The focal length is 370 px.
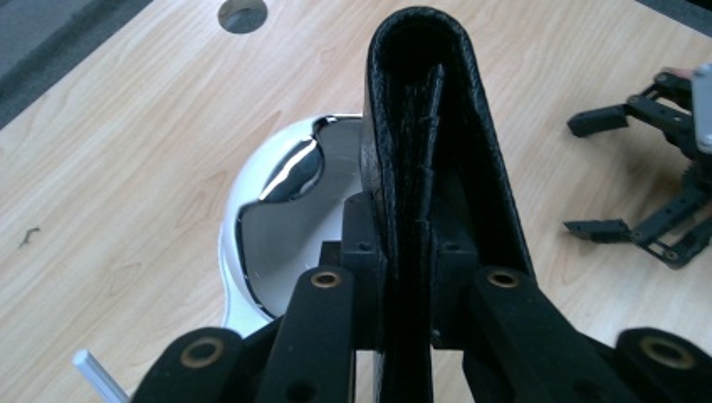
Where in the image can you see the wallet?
(437, 126)

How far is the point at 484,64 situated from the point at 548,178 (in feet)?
0.400

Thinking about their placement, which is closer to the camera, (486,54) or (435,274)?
(435,274)

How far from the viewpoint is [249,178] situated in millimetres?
188

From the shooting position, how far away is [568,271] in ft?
0.930

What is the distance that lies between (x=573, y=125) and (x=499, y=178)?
0.869 ft

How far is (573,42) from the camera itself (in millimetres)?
348

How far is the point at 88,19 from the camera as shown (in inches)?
43.96

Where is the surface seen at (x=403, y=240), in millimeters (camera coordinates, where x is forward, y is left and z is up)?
(88, -11, -9)

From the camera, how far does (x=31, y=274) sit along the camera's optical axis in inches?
11.15

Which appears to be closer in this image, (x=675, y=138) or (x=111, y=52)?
(x=675, y=138)

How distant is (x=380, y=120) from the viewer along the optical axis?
0.299 feet

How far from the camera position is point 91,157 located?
31.3 centimetres

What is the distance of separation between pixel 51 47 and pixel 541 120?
1.376m

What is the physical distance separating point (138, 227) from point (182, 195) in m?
0.042

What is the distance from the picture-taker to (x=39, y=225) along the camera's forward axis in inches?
11.61

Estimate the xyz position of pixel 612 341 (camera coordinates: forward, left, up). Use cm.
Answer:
(26.8, -18.9, -10.4)

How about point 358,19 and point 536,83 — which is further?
point 358,19
